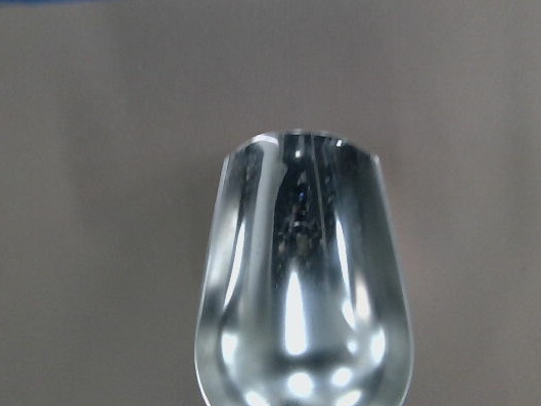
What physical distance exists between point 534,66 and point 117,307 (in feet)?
0.81

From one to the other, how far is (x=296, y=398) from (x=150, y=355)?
83 millimetres

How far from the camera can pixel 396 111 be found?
0.785 feet

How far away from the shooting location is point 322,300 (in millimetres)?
227

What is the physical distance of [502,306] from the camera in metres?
0.25

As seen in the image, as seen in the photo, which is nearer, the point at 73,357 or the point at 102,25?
the point at 102,25

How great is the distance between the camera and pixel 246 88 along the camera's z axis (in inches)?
9.31

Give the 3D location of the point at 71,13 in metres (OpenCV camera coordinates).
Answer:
(-0.097, -0.092, 0.231)

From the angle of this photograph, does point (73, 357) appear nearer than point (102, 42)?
No

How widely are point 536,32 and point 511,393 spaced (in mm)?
189

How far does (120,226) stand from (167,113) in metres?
0.06

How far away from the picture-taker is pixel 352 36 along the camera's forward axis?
0.768 ft

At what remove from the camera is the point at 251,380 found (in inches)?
8.91

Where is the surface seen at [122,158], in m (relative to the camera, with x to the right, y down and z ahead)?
(-0.076, -0.023, 0.240)

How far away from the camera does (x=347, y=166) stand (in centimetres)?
23.4

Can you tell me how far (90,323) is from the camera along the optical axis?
252mm

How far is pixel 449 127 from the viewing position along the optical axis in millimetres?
241

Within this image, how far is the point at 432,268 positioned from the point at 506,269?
3.9 cm

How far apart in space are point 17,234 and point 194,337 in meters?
0.11

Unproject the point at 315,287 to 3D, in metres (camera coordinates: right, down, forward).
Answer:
(0.022, 0.041, 0.227)
